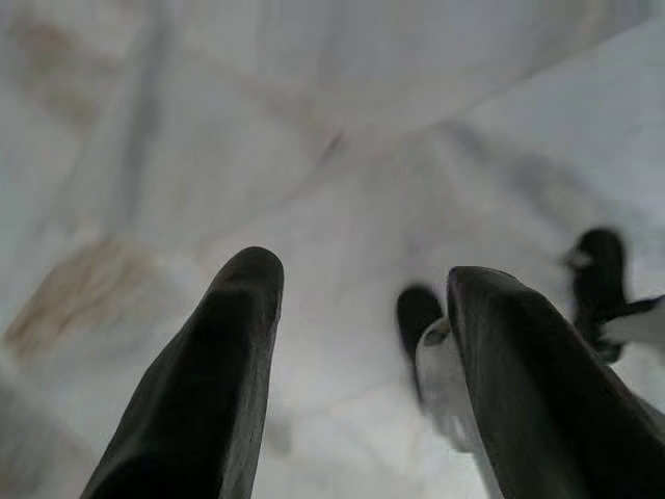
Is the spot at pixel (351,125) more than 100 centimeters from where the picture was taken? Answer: No.
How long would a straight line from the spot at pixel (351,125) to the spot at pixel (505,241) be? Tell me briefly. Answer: Around 27.9 centimeters.
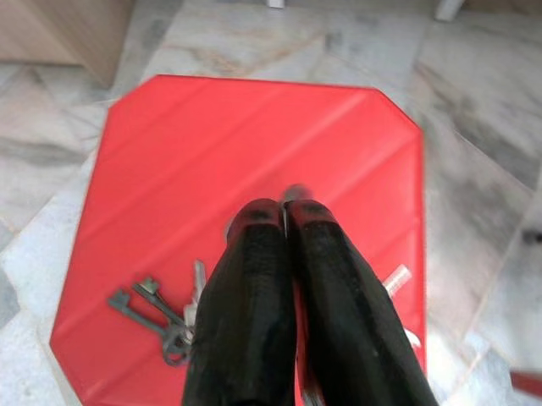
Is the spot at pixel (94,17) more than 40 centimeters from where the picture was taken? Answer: Yes.
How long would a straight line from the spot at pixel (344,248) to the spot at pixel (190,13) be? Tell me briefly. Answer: Around 93.5 centimeters.
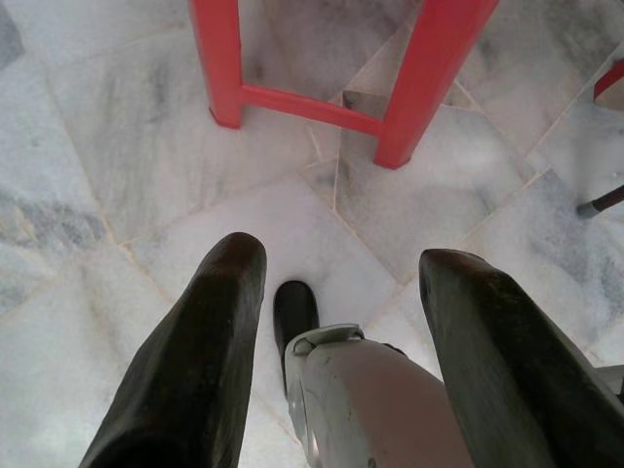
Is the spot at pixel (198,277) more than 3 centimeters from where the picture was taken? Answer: Yes.
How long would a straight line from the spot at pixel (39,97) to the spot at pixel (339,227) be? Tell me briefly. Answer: Around 53.5 centimeters.
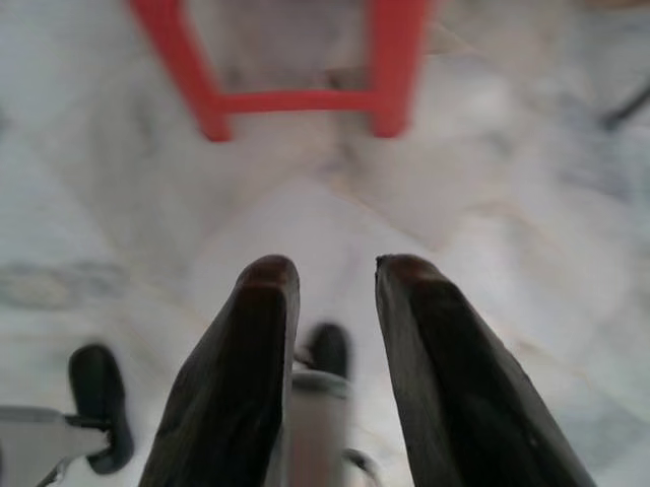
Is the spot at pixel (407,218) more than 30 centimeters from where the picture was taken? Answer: Yes.
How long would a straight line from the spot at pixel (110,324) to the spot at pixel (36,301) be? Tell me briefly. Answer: Around 12.6 centimeters.
